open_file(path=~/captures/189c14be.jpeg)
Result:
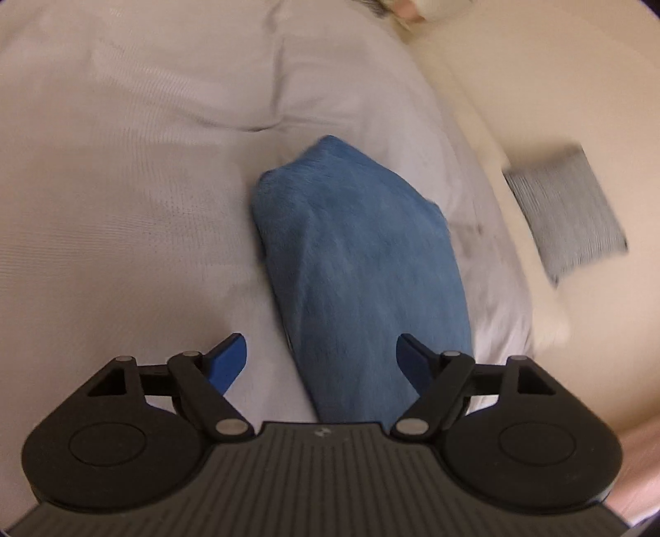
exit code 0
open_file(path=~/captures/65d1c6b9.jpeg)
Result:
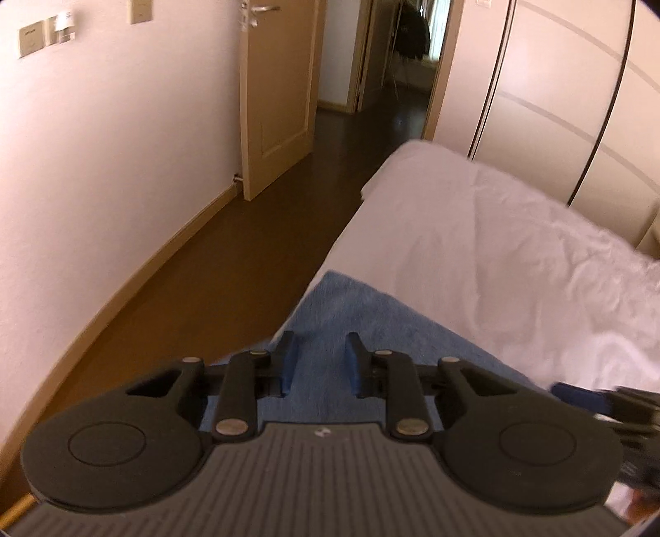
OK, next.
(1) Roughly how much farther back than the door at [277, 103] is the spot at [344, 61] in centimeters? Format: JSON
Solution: {"result_cm": 107}
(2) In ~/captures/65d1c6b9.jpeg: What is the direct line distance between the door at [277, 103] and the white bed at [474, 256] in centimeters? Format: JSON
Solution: {"result_cm": 141}
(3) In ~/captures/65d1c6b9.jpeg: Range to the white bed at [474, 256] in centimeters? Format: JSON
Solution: {"result_cm": 56}
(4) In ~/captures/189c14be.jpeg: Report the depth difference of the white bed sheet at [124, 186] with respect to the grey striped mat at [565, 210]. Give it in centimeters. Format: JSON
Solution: {"result_cm": -63}
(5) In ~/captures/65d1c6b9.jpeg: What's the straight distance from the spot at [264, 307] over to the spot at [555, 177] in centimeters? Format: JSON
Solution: {"result_cm": 190}
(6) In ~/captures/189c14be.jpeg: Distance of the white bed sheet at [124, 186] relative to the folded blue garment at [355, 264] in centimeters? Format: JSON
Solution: {"result_cm": 17}
